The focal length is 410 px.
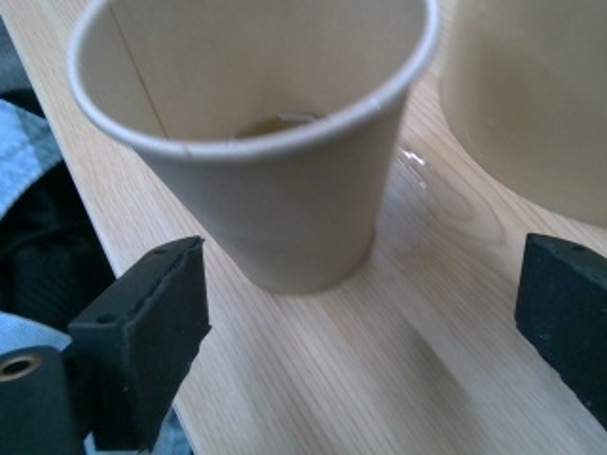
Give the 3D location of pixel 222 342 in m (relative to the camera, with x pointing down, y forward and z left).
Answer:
(0.037, 0.133, 0.026)

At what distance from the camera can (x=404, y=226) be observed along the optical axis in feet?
0.48

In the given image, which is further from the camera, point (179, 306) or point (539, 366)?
point (539, 366)

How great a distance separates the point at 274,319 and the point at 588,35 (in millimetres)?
117

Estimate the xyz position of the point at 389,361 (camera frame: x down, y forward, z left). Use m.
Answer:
(0.041, 0.124, -0.026)

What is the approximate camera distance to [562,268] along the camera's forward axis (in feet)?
0.24

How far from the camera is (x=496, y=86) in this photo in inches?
5.03

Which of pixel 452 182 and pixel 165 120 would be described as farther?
pixel 452 182

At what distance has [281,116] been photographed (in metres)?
0.14

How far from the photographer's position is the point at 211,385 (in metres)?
0.13

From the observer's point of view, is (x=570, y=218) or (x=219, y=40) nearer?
(x=219, y=40)

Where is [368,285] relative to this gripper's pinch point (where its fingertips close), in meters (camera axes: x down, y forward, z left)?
(0.013, 0.026, -0.007)

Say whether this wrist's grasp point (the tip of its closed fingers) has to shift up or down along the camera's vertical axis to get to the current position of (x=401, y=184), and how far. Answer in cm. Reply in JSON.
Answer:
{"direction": "up", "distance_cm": 2.3}

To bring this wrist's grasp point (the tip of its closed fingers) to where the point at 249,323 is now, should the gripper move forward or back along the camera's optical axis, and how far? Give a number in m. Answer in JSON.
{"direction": "forward", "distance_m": 0.024}

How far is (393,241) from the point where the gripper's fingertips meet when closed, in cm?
3.8

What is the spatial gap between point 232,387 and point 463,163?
0.12 meters

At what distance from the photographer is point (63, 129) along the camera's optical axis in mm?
194

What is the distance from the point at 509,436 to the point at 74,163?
0.19 m

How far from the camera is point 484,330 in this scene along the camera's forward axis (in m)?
0.13

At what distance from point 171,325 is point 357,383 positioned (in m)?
0.07

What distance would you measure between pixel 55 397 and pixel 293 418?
3.19 inches

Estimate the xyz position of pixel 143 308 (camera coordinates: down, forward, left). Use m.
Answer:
(0.012, 0.065, 0.025)

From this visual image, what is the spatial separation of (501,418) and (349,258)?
62 mm

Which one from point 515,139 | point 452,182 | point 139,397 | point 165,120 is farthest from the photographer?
point 452,182

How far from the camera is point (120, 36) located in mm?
97

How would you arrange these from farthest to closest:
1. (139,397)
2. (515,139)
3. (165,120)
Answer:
(515,139)
(165,120)
(139,397)

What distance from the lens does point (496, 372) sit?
0.12 meters
